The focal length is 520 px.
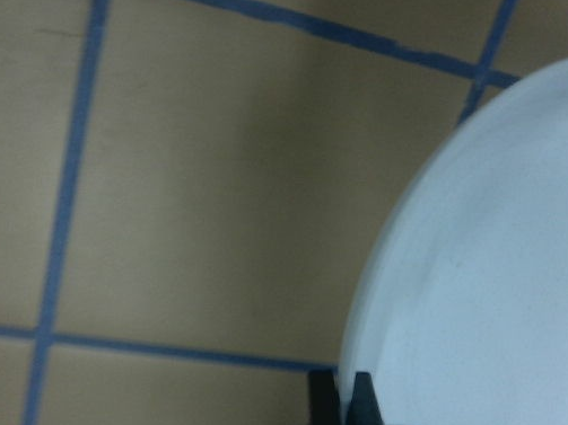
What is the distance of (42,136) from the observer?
1.044 feet

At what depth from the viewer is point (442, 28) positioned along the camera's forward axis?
1.076 ft

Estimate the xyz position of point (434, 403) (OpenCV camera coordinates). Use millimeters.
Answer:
(55, 69, 189)

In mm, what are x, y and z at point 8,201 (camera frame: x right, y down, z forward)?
(-171, -7, 329)

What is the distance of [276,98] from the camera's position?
0.33 meters

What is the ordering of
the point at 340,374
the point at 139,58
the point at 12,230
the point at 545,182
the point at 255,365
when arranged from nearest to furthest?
1. the point at 340,374
2. the point at 545,182
3. the point at 139,58
4. the point at 12,230
5. the point at 255,365

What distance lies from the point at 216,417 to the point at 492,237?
0.31 m

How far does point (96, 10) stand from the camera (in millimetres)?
297

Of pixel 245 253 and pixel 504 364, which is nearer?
pixel 504 364

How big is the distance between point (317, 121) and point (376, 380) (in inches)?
7.84

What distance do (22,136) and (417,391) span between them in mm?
265

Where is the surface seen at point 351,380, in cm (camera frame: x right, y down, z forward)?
(1.9, 4.8, 14.9)

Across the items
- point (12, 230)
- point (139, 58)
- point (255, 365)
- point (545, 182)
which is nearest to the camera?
point (545, 182)

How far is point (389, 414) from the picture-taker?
0.18 metres

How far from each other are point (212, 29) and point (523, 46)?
7.92 inches

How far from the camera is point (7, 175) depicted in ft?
1.06

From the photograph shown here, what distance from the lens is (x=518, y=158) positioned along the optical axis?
0.17 m

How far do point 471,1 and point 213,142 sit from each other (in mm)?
184

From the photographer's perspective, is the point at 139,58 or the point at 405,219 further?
the point at 139,58

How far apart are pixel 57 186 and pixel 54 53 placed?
3.17 inches

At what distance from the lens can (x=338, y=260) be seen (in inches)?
14.97

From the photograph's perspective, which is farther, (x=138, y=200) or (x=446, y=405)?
(x=138, y=200)

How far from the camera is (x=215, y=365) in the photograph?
0.40m
